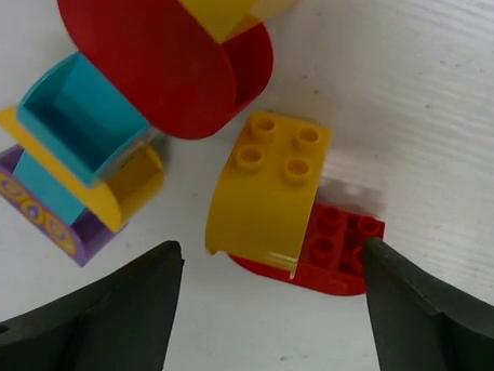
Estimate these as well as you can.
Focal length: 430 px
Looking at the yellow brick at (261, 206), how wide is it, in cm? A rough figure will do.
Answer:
Somewhere near 3 cm.
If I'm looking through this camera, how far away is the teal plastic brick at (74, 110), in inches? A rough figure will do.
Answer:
About 5 in from the camera.
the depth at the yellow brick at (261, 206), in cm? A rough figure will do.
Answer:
I'd estimate 14 cm.
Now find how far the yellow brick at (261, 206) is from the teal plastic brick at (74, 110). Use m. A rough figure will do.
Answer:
They're about 0.07 m apart.
